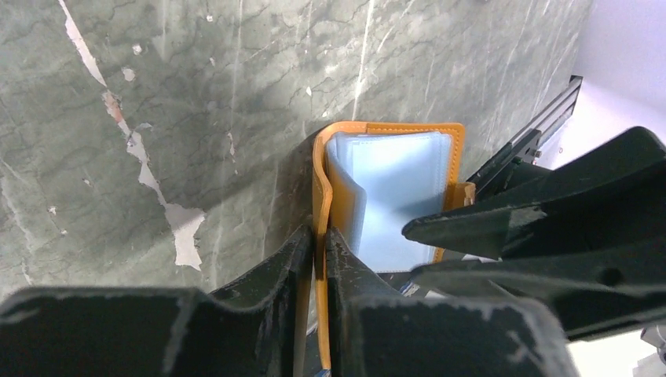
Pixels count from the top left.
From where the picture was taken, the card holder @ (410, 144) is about 18.3 cm away.
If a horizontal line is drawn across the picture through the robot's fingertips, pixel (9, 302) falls below it.
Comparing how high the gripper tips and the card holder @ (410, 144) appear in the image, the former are lower.
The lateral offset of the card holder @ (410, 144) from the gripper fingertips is 4.8 cm right.
